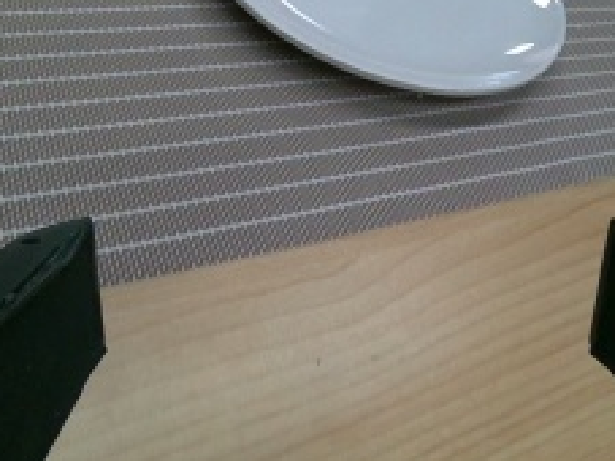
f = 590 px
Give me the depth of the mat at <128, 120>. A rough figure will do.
0.22 m
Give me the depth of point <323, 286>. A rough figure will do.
0.20 m
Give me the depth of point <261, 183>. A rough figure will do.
0.22 m
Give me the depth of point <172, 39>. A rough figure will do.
0.25 m
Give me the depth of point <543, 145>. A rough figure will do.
0.28 m
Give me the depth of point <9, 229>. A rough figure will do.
0.18 m
